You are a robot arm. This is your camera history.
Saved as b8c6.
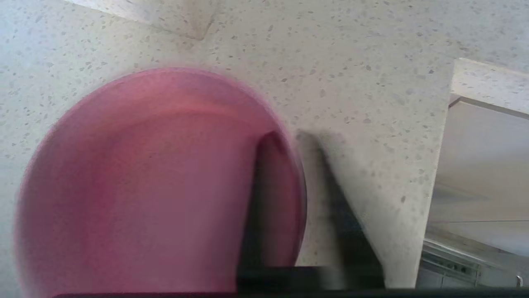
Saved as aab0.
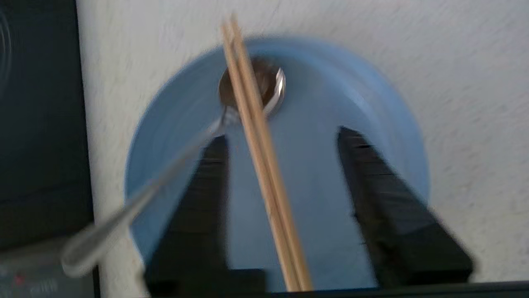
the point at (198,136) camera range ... 22.3cm
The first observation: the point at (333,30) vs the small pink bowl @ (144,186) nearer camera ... The small pink bowl @ (144,186)
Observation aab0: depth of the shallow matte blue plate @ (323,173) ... 20.6cm
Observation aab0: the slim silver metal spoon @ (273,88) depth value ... 21.1cm
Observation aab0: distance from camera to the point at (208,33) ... 24.3cm
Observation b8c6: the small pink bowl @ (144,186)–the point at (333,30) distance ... 17.6cm
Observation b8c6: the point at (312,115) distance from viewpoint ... 18.8cm
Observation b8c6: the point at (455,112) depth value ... 25.6cm
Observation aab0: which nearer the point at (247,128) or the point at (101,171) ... The point at (247,128)
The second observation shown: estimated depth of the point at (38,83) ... 24.3cm
